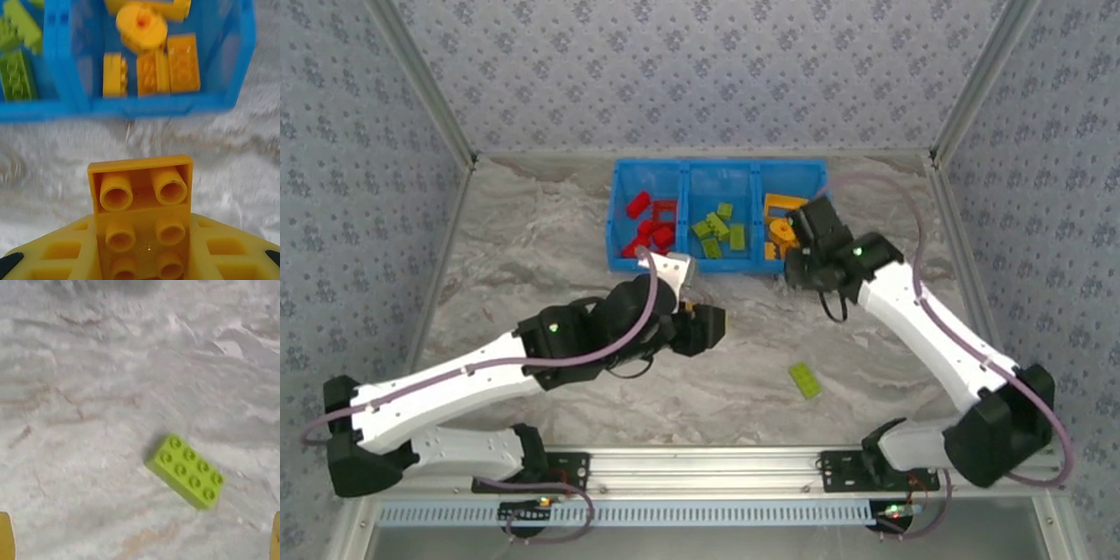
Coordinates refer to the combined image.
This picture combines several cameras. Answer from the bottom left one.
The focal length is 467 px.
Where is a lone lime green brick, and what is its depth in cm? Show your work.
Pixel: (185, 471)
Endpoints: (155, 445), (218, 497)
Span in the image = √((218 - 155)² + (497 - 445)²) = 82 px
True span ≈ 6.7 cm
Depth = focal length × true span / span in the image = 467 × 6.7 / 82 = 38.2 cm
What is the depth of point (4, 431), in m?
0.350
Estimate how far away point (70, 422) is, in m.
0.376
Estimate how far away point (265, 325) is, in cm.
52.0
